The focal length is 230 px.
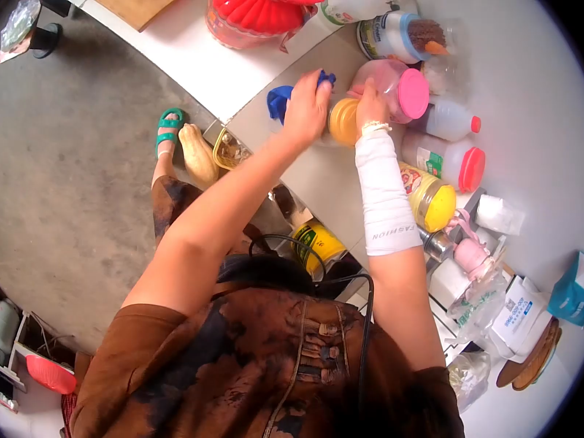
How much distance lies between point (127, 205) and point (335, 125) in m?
1.108

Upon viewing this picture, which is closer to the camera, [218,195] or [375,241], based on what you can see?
[218,195]

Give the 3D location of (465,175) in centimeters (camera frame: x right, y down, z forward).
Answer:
(49.8, -11.9, 49.0)

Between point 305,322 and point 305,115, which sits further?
point 305,115

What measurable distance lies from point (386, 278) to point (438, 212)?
35.5 centimetres

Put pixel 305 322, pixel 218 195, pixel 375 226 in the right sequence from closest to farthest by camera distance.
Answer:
1. pixel 305 322
2. pixel 218 195
3. pixel 375 226

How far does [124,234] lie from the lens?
97.9 centimetres

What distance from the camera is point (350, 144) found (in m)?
0.357

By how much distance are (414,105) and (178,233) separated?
524 mm

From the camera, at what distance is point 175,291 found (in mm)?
195

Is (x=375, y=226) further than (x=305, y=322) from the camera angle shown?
Yes

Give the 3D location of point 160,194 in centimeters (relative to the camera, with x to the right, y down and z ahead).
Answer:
(-41.0, -7.8, 61.8)

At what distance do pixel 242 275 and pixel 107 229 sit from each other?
1064 mm

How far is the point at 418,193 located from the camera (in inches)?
21.88

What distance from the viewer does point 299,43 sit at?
1.274 ft

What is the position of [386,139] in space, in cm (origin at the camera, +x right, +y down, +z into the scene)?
(14.4, -11.8, 30.3)

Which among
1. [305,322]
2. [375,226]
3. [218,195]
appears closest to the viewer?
[305,322]

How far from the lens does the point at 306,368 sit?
7.06 inches

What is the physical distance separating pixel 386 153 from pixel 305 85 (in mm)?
174

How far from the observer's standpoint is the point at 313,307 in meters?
0.256

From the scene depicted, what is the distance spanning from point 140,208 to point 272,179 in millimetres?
995

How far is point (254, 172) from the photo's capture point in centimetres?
29.2

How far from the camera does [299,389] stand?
15.6 centimetres
